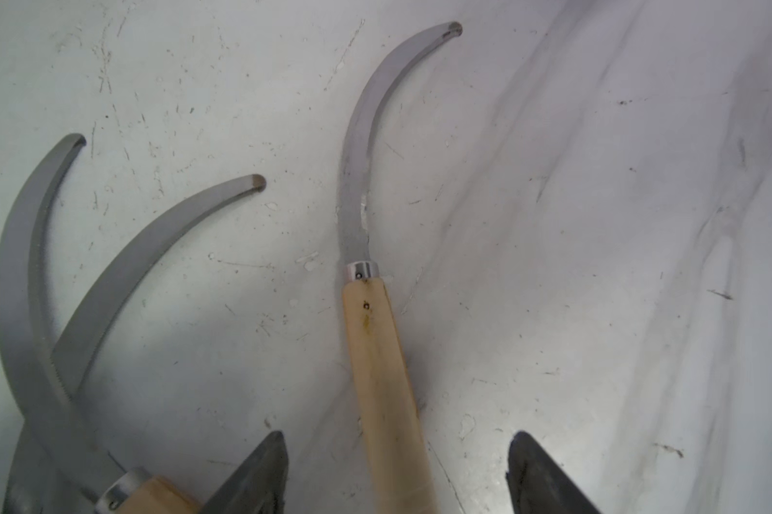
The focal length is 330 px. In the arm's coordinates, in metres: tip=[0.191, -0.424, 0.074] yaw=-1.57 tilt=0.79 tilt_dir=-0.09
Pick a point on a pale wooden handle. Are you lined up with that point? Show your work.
Pale wooden handle: pixel (378, 372)
Going straight down, the gripper lands at: (397, 433)
Error right in the picture ≈ -0.007 m
Error up in the picture ≈ 0.021 m
Picture right, in the arm's axes = (cos(yaw), sin(yaw)) = (cos(-1.57), sin(-1.57)) = (0.001, -1.000)
Picture up, in the arm's axes = (-sin(yaw), cos(yaw)) = (1.000, 0.001)
Move = error right × picture right + error up × picture up = -0.007 × (0.001, -1.000) + 0.021 × (1.000, 0.001) = (0.021, 0.007) m
Target = tip + move = (0.191, -0.424) + (0.021, 0.007) = (0.212, -0.417) m
Distance to move = √(0.021² + 0.007²) = 0.022 m
Lined up (within 0.02 m)? 0.022 ≥ 0.02, so no
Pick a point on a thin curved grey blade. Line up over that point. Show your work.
Thin curved grey blade: pixel (357, 145)
Going straight down, the gripper lands at: (397, 433)
Error right in the picture ≈ -0.021 m
Error up in the picture ≈ 0.133 m
Picture right, in the arm's axes = (cos(yaw), sin(yaw)) = (cos(-1.57), sin(-1.57)) = (0.001, -1.000)
Picture up, in the arm's axes = (-sin(yaw), cos(yaw)) = (1.000, 0.001)
Move = error right × picture right + error up × picture up = -0.021 × (0.001, -1.000) + 0.133 × (1.000, 0.001) = (0.133, 0.021) m
Target = tip + move = (0.191, -0.424) + (0.133, 0.021) = (0.324, -0.403) m
Distance to move = √(0.133² + 0.021²) = 0.135 m
Lined up before the move (within 0.02 m)? 0.135 ≥ 0.02, so no
